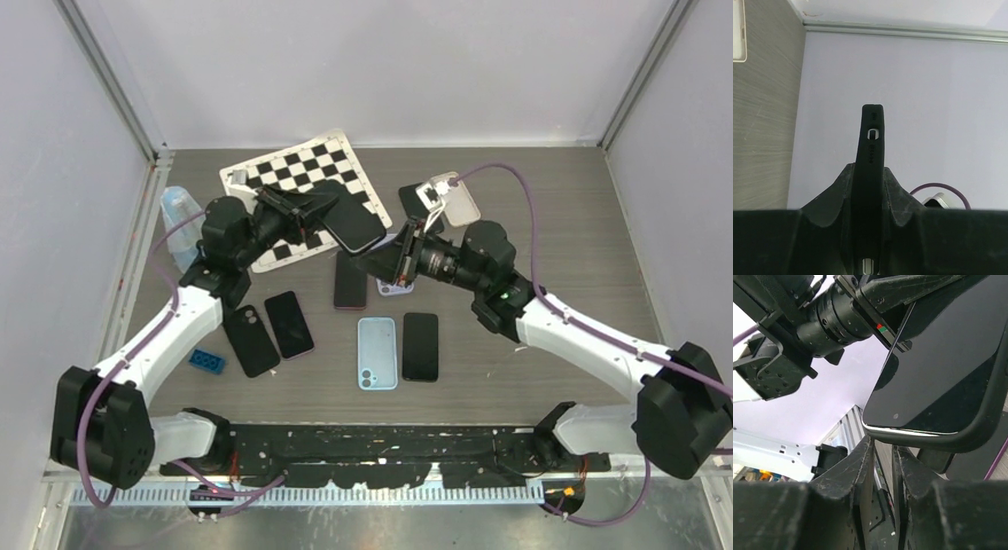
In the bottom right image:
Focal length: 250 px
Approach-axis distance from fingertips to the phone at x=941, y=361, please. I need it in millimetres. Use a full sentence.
The fingertips would draw level with the phone at x=941, y=361 after a forward move of 9mm.
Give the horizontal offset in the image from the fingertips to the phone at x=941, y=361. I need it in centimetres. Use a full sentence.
The arm's lateral step to align the jaws with the phone at x=941, y=361 is 2.8cm to the right.
